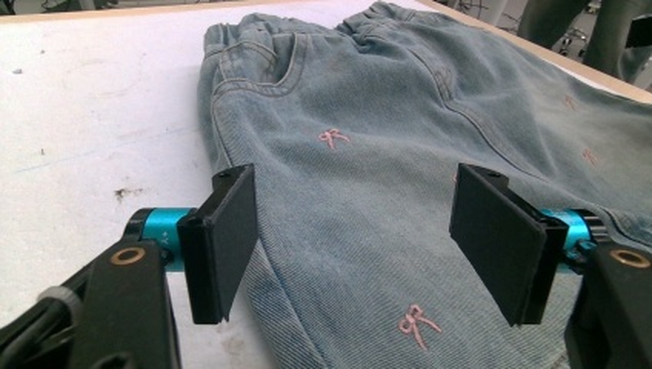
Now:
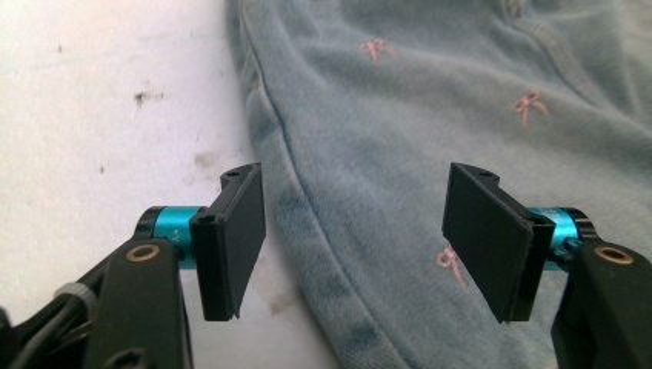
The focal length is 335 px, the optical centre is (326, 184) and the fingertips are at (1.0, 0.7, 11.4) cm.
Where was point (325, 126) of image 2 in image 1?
[292, 212]
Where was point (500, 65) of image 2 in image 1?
[441, 141]
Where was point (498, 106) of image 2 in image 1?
[441, 179]
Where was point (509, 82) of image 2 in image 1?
[448, 157]
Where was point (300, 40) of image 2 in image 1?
[266, 134]
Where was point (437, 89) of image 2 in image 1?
[388, 169]
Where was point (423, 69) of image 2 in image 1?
[374, 153]
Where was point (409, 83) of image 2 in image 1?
[364, 165]
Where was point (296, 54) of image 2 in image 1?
[262, 148]
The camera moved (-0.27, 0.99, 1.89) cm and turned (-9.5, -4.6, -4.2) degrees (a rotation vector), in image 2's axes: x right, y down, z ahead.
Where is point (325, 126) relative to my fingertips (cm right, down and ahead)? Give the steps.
Match in image 1: (292, 212)
Lens distortion: small
Without the rotation = (292, 212) rotated by (9.5, 4.6, 4.2) degrees = (319, 155)
Shift in y = 155 - 126 = 29 px
Pixels from centre = 155 - 184 = -29 px
Depth = (focal length * move down - pixels from centre * move ahead) / shift = (335 * 0.99 - (-29) * 1.89) / 29 = (331.65 - (-54.81)) / 29 = 386.46 / 29 = 13.3 cm
Right of the camera = (x - centre x) * depth / focal length = (325 - 326) * 13.3 / 335 = 0.0 cm
Down from the camera = (y - centre y) * depth / focal length = (126 - 184) * 13.3 / 335 = -2.3 cm
Offset = (right, down, depth) - fingertips = (0.0, -2.3, 13.3) - (1.0, 0.7, 11.4) = (-1.0, -3.0, 1.9) cm
Would the fingertips close on that exact spot? no
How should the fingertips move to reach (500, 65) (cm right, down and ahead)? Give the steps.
Match in image 1: (441, 141)
Lens distortion: small
Without the rotation = (441, 141) rotated by (9.5, 4.6, 4.2) degrees = (482, 91)
Shift in y = 91 - 65 = 26 px
Pixels from centre = 91 - 184 = -93 px
Depth = (focal length * move down - pixels from centre * move ahead) / shift = (335 * 0.99 - (-93) * 1.89) / 26 = (331.65 - (-175.77)) / 26 = 507.42 / 26 = 19.5 cm
Right of the camera = (x - centre x) * depth / focal length = (500 - 326) * 19.5 / 335 = 10.1 cm
Down from the camera = (y - centre y) * depth / focal length = (65 - 184) * 19.5 / 335 = -6.9 cm
Offset = (right, down, depth) - fingertips = (10.1, -6.9, 19.5) - (1.0, 0.7, 11.4) = (9.1, -7.6, 8.1) cm
Would the fingertips close on that exact spot? no
